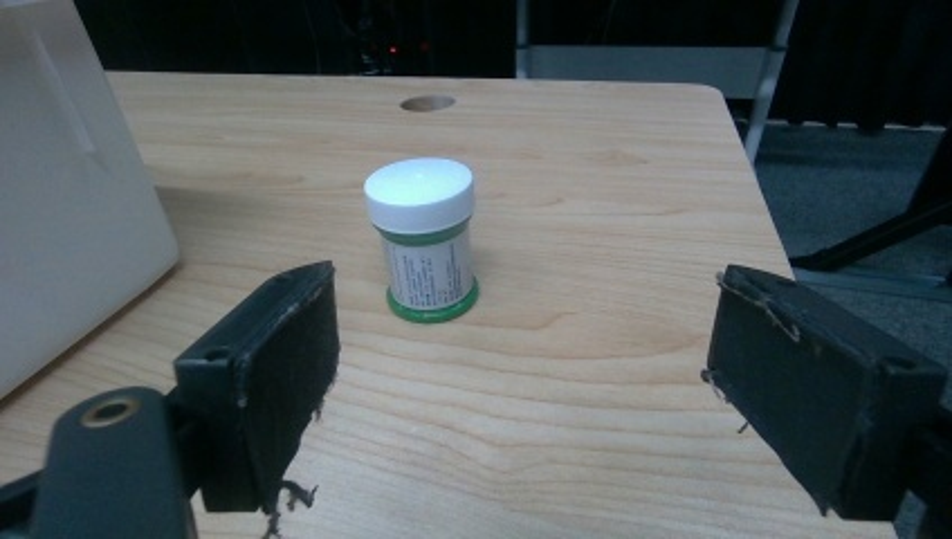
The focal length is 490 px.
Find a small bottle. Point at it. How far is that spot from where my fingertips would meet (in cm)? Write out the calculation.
Where the fingertips would meet: pixel (513, 306), depth: about 11.2 cm
Small bottle: pixel (420, 198), depth: about 16.8 cm
Ahead = object depth - fingertip depth = 16.8 - 11.2 = 5.6 cm
Right of the fingertips: about -2.7 cm
Down from the fingertips: about -3.3 cm
Distance = sqrt(ahead^2 + right^2 + down^2) = sqrt(5.6^2 + (-2.7)^2 + (-3.3)^2) = 7.0 cm
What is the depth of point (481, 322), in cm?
19.4
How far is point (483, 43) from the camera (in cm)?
174.3
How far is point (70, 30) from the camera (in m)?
0.177
